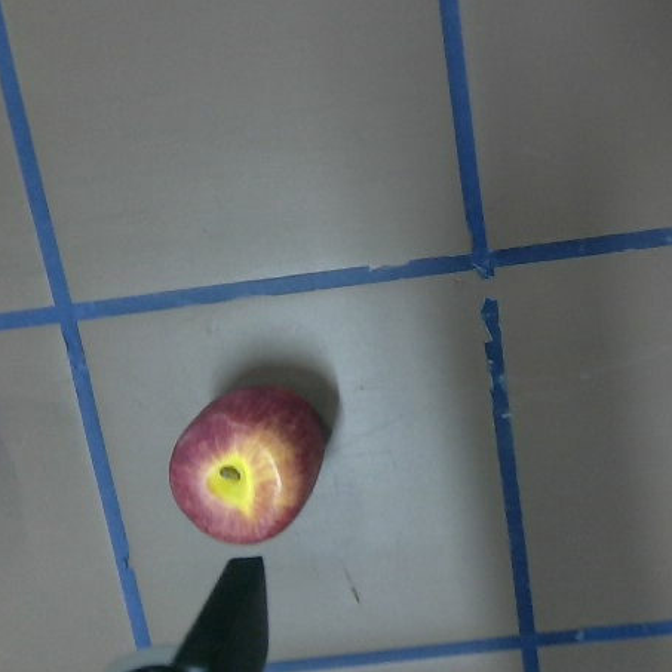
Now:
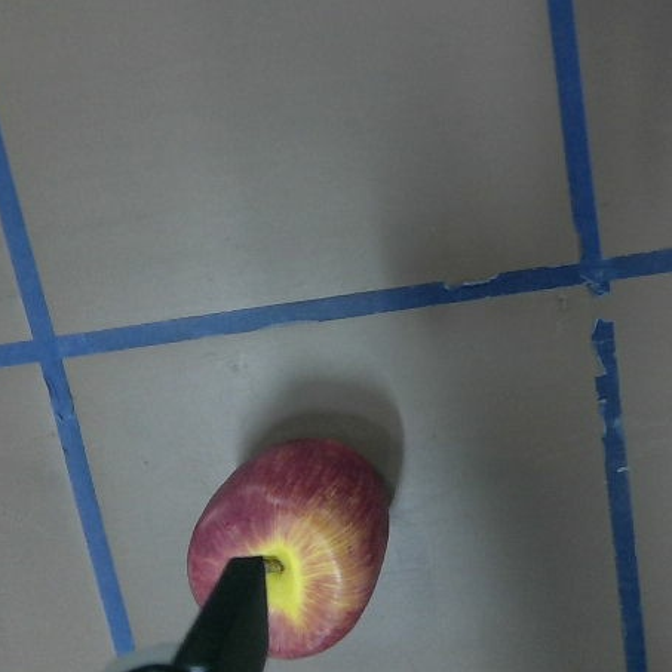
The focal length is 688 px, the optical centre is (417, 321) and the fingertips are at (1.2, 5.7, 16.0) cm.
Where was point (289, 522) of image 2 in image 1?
[243, 439]
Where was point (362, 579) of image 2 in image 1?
[296, 483]
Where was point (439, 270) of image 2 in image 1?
[365, 257]
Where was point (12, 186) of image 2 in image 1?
[41, 186]
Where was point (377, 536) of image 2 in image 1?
[310, 454]
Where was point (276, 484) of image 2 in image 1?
[234, 412]
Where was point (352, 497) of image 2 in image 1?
[290, 424]
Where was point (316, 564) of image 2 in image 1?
[262, 470]
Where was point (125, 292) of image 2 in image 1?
[125, 271]
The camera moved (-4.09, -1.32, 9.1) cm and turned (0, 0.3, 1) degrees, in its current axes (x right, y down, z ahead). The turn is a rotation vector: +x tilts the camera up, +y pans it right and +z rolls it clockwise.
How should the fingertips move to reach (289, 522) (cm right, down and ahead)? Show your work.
In image 1: (243, 439)
Lens distortion: small
With the camera's turn undone = (243, 439) rotated by (0, -0.3, -1) degrees = (241, 442)
Parallax in y = 442 - 522 = -80 px
Pixels from centre = 442 - 321 = 121 px
Depth = (focal length * move down - pixels from centre * move ahead) / parallax = (688 * (-1.32) - 121 * 9.1) / (-80) = (-908.16 - 1101.1) / (-80) = -2009.26 / (-80) = 25.1 cm
Right of the camera = (x - centre x) * depth / focal length = (289 - 417) * 25.1 / 688 = -4.7 cm
Down from the camera = (y - centre y) * depth / focal length = (522 - 321) * 25.1 / 688 = 7.3 cm
From the fingertips = (right, down, depth) - fingertips = (-4.7, 7.3, 25.1) - (1.2, 5.7, 16.0) = (-5.9, 1.6, 9.1) cm
If I closed now, would that point be between the fingertips? no
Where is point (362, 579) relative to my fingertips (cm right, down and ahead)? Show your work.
In image 1: (296, 483)
Lens distortion: small
With the camera's turn undone = (296, 483) rotated by (0, -0.3, -1) degrees = (295, 485)
Parallax in y = 485 - 579 = -94 px
Pixels from centre = 485 - 321 = 164 px
Depth = (focal length * move down - pixels from centre * move ahead) / parallax = (688 * (-1.32) - 164 * 9.1) / (-94) = (-908.16 - 1492.4) / (-94) = -2400.56 / (-94) = 25.5 cm
Right of the camera = (x - centre x) * depth / focal length = (362 - 417) * 25.5 / 688 = -2.0 cm
Down from the camera = (y - centre y) * depth / focal length = (579 - 321) * 25.5 / 688 = 9.6 cm
From the fingertips = (right, down, depth) - fingertips = (-2.0, 9.6, 25.5) - (1.2, 5.7, 16.0) = (-3.2, 3.9, 9.5) cm
If I closed now, would that point be between the fingertips? no
